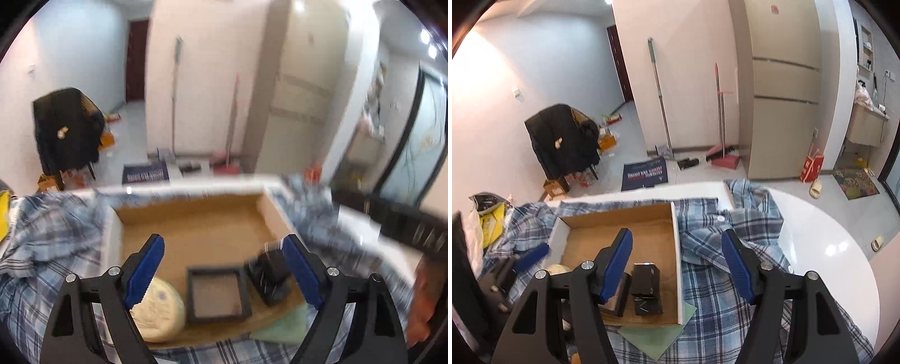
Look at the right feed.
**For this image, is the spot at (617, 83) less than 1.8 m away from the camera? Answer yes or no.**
no

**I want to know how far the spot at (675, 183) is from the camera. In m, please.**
1.5 m

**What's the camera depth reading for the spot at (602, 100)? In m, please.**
2.9 m

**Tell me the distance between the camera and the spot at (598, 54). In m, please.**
2.5 m

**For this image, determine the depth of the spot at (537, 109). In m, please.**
1.4 m

